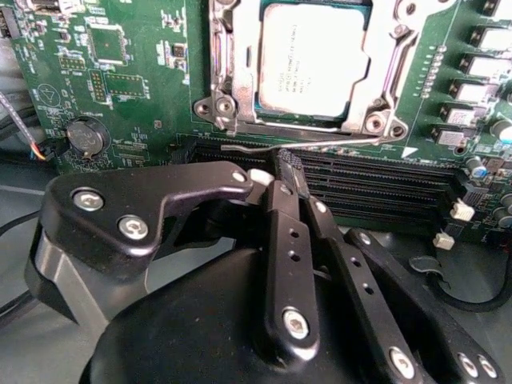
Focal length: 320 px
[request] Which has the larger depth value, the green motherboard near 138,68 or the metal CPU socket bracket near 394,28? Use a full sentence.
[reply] For the green motherboard near 138,68 versus the metal CPU socket bracket near 394,28, the deeper object is the green motherboard.
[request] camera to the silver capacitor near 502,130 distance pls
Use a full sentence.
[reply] The silver capacitor near 502,130 has a depth from the camera of 13.5 centimeters.
